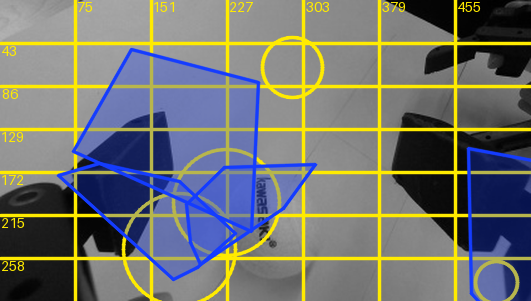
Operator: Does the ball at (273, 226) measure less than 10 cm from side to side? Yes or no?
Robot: yes
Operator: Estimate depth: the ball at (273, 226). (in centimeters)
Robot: approx. 15.1 cm
